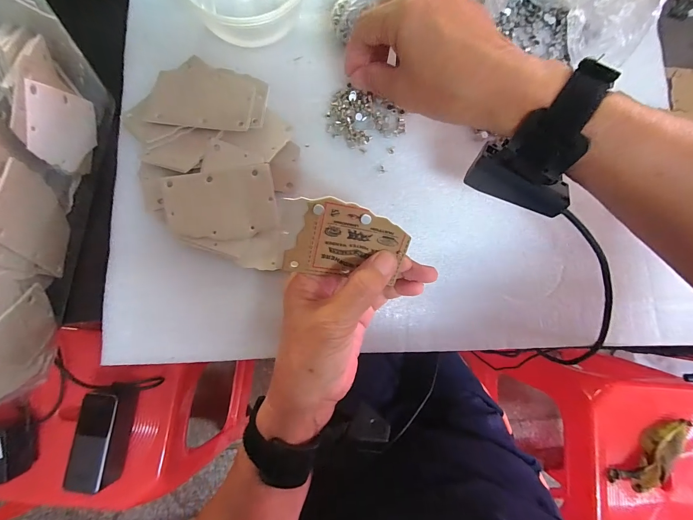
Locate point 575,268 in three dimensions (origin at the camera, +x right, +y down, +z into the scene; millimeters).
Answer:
(205, 7, 283)

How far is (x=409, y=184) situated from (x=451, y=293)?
10.2cm

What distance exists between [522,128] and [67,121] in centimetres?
30.8

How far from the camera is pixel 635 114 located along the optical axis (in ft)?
0.527

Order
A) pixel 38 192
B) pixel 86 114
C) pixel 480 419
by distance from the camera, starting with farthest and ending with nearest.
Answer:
pixel 480 419
pixel 86 114
pixel 38 192

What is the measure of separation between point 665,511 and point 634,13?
0.751 m

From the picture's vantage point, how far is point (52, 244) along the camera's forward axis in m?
0.237

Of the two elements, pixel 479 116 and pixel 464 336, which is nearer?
pixel 479 116

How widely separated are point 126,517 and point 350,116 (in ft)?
4.091

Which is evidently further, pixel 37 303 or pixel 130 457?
pixel 130 457

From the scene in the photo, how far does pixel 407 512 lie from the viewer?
26.7cm

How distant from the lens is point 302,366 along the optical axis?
0.648 ft

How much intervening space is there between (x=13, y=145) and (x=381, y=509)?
377 mm

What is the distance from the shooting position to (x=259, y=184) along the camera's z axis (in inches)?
10.07

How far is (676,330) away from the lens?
0.275 m

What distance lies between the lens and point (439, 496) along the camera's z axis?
0.275 meters

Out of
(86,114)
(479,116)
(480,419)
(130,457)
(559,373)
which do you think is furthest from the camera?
(559,373)

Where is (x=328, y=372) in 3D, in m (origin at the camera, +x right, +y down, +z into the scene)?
(-0.012, 0.072, 0.203)

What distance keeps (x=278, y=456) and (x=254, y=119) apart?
251mm

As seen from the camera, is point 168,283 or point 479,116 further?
point 168,283

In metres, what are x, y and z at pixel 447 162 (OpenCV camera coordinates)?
(0.091, -0.088, 0.287)

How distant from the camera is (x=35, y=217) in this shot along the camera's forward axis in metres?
0.217

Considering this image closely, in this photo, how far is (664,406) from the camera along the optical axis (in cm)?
65.7
